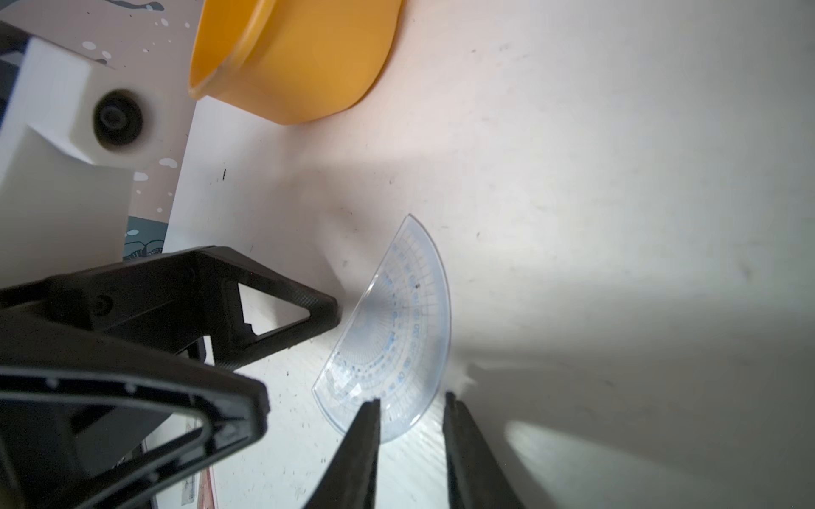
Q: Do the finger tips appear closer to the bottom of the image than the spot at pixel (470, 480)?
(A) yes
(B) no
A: (B) no
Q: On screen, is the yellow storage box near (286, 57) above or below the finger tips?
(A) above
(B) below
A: (A) above
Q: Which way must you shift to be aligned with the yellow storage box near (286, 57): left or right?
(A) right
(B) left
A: (B) left
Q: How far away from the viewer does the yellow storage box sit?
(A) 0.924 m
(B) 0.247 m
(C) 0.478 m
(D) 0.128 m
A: (D) 0.128 m
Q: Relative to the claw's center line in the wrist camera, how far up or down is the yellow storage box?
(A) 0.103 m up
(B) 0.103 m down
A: (A) 0.103 m up
